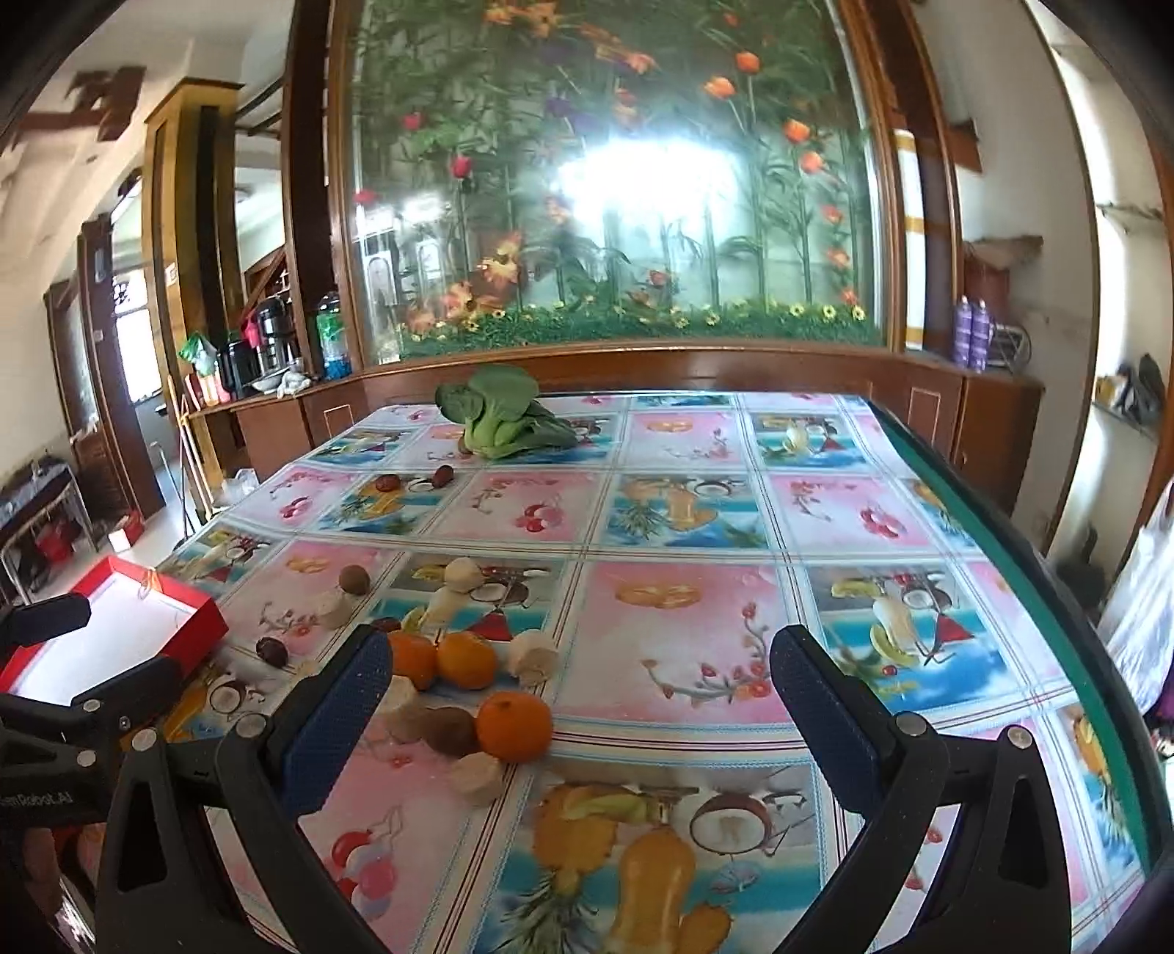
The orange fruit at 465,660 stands 2.7 cm high.
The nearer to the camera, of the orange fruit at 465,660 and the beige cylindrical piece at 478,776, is the beige cylindrical piece.
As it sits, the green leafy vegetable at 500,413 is 8.6 cm tall.
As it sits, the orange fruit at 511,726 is 3.2 cm tall.
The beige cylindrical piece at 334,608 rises 1.6 cm from the table.
